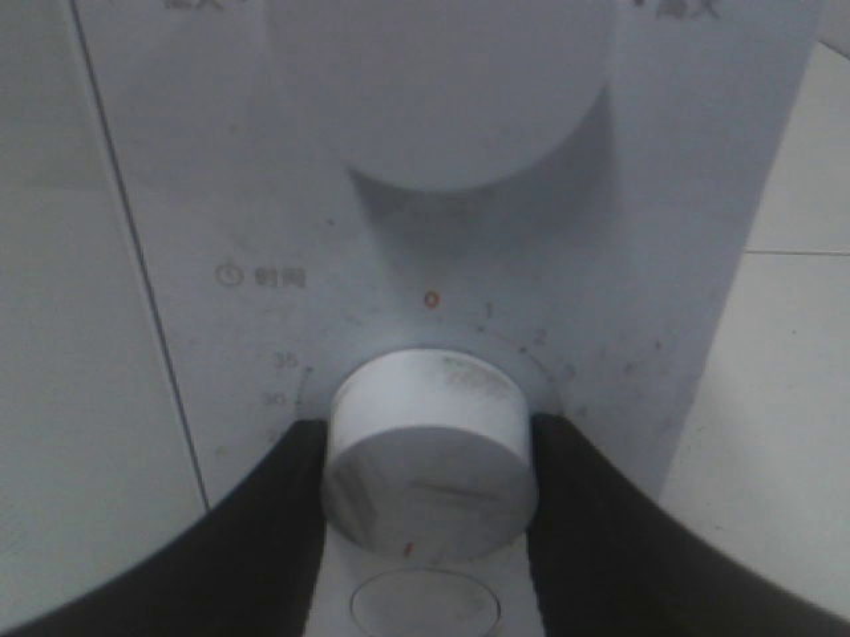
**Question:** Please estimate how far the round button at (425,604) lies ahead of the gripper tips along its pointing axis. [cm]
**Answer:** Approximately 1.8 cm.

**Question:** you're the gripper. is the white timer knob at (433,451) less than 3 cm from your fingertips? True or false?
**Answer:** True.

